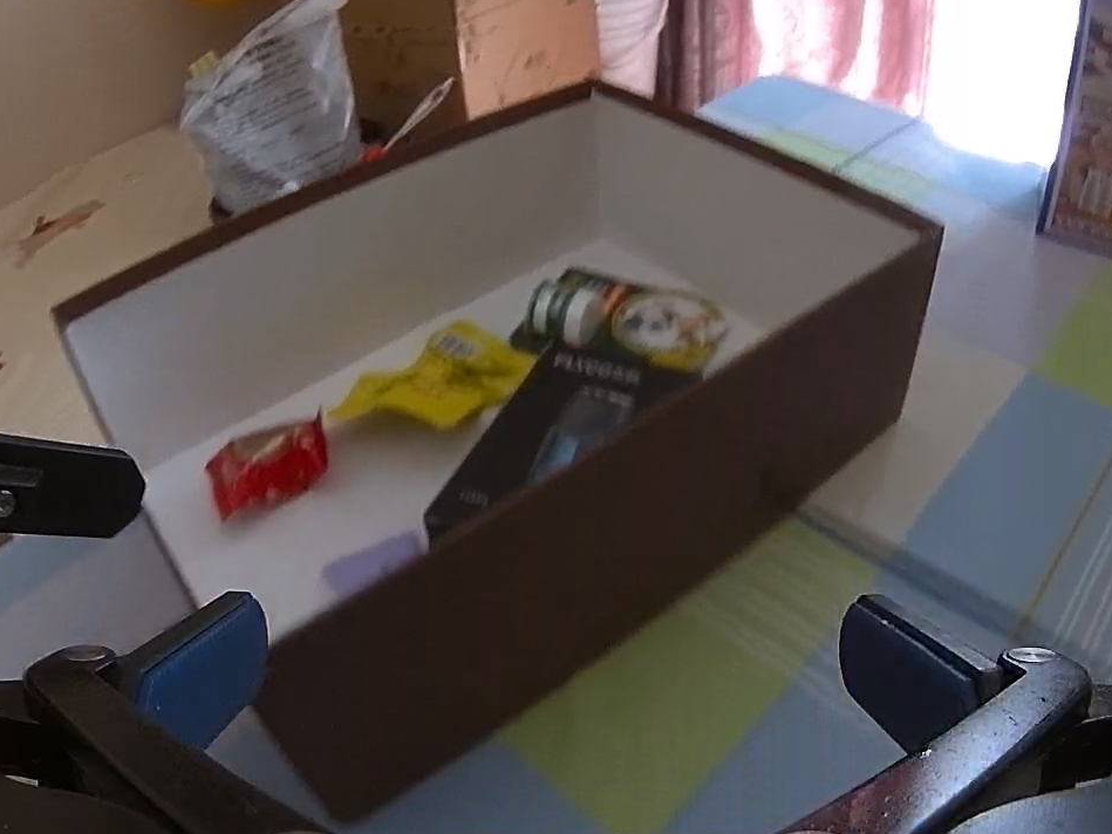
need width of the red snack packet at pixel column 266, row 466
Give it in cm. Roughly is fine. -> approximately 4 centimetres
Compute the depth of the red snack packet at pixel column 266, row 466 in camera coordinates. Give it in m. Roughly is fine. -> approximately 0.40 metres
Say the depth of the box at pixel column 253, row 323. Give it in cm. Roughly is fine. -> approximately 44 centimetres
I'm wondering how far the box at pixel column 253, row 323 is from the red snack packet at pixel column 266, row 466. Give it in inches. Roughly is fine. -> approximately 3 inches
